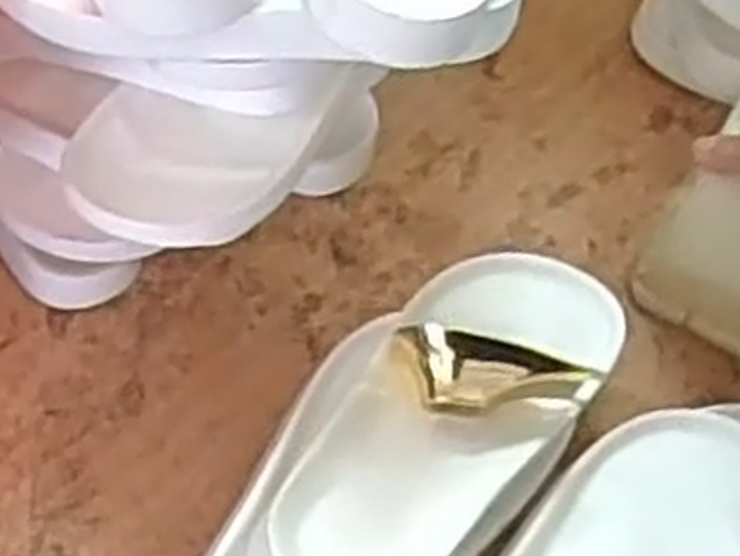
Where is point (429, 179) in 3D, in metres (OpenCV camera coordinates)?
(0.034, -0.059, 0.805)

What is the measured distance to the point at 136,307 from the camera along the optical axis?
732 mm

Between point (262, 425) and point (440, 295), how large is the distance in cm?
11.8

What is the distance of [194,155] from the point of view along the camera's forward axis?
25.66 inches

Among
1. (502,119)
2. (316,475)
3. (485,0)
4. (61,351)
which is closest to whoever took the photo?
(485,0)

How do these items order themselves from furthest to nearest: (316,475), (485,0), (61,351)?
1. (61,351)
2. (316,475)
3. (485,0)

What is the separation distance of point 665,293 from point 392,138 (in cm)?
18.0

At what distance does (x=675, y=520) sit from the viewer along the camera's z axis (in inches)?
26.78

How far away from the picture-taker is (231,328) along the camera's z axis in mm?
743

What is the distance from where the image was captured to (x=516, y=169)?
2.687 feet

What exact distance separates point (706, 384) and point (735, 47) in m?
0.19

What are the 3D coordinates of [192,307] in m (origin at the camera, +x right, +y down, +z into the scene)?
(-0.098, 0.016, 0.741)

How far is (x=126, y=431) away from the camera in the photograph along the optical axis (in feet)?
2.29

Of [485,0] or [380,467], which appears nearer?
[485,0]

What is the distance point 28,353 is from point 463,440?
0.759ft

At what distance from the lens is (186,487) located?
0.69 metres

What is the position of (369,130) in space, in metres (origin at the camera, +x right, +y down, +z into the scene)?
(-0.001, -0.085, 0.784)

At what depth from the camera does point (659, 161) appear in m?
0.84

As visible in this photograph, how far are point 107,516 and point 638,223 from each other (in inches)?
13.79

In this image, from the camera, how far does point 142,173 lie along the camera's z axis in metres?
0.65

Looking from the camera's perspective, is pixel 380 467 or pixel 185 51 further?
pixel 380 467

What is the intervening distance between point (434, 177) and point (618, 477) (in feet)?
0.70

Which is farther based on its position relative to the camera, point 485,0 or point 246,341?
point 246,341
